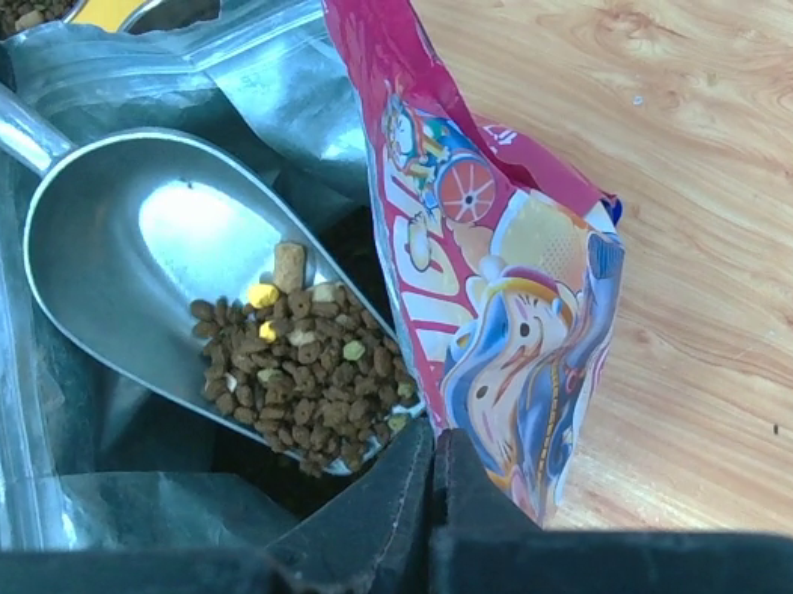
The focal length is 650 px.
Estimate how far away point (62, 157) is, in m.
0.18
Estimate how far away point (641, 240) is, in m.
0.43
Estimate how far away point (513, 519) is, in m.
0.09
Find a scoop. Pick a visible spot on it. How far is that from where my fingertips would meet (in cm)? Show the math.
Where the fingertips would meet: pixel (436, 436), depth ≈ 14.9 cm
Scoop: pixel (156, 222), depth ≈ 21.2 cm
Forward = object depth - fingertip depth = 21.2 - 14.9 = 6.3 cm
Right of the fingertips ≈ -9.5 cm
Down from the fingertips ≈ -6.3 cm
Straight-line distance = √(forward² + right² + down²) = √(6.3² + (-9.5)² + (-6.3)²) = 13.0 cm
